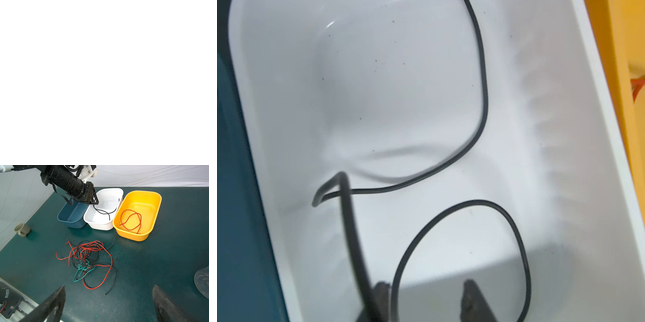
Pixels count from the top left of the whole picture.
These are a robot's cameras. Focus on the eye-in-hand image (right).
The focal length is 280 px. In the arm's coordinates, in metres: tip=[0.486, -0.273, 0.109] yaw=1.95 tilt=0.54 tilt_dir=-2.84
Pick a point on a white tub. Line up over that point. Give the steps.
White tub: pixel (375, 28)
Going straight down, the gripper lands at: (414, 233)
Gap right in the image ≈ -0.027 m
Gap up in the image ≈ 0.128 m
Image right, in the arm's axes = (cos(yaw), sin(yaw)) = (cos(1.95), sin(1.95)) = (-0.370, 0.929)
Image up, in the arm's axes = (-sin(yaw), cos(yaw)) = (-0.929, -0.370)
Move = gap right × image right + gap up × image up = -0.027 × (-0.370, 0.929) + 0.128 × (-0.929, -0.370) = (-0.109, -0.072) m
Target = tip + move = (0.486, -0.273) + (-0.109, -0.072) = (0.377, -0.345) m
Length of the move = √((-0.109)² + (-0.072)²) = 0.131 m
Already lined up (within 0.02 m)? 0.131 ≥ 0.02, so no
